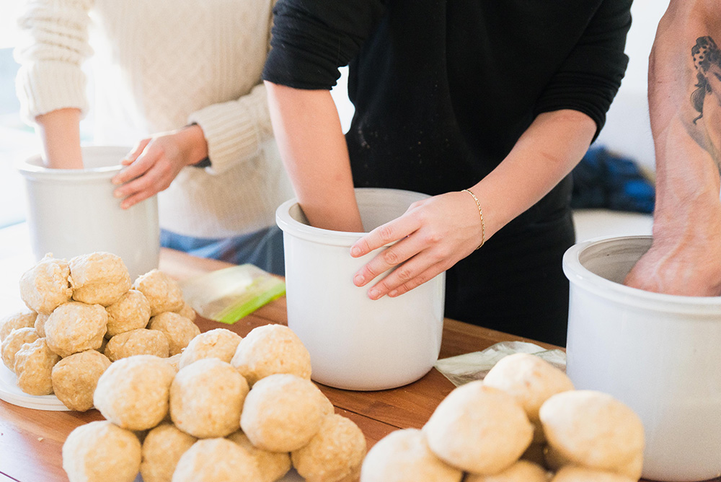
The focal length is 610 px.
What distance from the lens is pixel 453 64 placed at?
3.49 ft

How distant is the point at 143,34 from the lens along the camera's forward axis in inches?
52.4

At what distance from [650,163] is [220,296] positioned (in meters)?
2.76

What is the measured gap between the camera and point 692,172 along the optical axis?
0.72 m

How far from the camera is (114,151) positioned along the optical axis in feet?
3.92

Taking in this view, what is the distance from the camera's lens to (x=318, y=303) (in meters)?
0.82

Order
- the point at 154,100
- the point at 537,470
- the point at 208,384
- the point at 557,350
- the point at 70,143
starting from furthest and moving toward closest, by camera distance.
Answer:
the point at 154,100, the point at 70,143, the point at 557,350, the point at 208,384, the point at 537,470

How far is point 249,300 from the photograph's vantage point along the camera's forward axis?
1.13 meters

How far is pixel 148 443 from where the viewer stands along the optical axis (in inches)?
23.0

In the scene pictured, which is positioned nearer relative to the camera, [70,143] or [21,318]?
[21,318]

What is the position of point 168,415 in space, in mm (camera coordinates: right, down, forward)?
(-192, 174, 604)

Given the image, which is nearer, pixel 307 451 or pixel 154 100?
pixel 307 451

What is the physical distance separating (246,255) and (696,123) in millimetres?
1078

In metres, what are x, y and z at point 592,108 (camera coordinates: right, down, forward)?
(0.38, -0.21, 0.98)

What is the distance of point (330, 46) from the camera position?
827mm

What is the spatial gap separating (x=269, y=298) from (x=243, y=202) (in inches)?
17.3

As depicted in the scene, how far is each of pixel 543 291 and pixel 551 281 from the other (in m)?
0.03

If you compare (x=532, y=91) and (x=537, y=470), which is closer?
(x=537, y=470)

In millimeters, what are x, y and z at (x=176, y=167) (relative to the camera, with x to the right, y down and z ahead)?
(-371, -147, 1219)

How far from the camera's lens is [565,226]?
132 cm

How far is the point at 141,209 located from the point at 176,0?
0.54 meters

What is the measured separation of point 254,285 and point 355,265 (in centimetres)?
46

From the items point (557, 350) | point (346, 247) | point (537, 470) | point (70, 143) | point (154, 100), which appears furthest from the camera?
point (154, 100)
